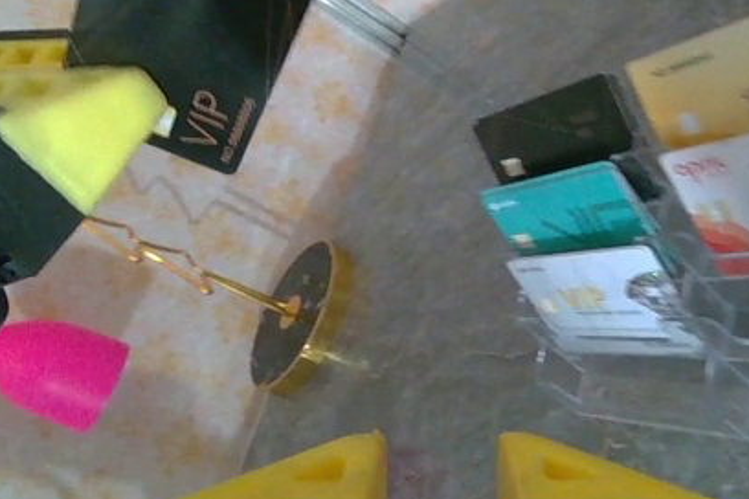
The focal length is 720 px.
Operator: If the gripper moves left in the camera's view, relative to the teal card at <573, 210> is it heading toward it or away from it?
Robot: away from it
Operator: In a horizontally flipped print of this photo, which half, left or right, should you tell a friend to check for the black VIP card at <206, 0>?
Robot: right
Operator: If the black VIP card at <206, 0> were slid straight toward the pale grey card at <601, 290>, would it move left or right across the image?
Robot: right
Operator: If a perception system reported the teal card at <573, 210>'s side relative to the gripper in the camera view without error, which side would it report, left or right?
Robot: right
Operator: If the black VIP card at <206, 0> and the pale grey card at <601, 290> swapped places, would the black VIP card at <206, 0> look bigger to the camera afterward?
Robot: no
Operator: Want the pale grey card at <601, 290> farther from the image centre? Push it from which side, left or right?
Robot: left
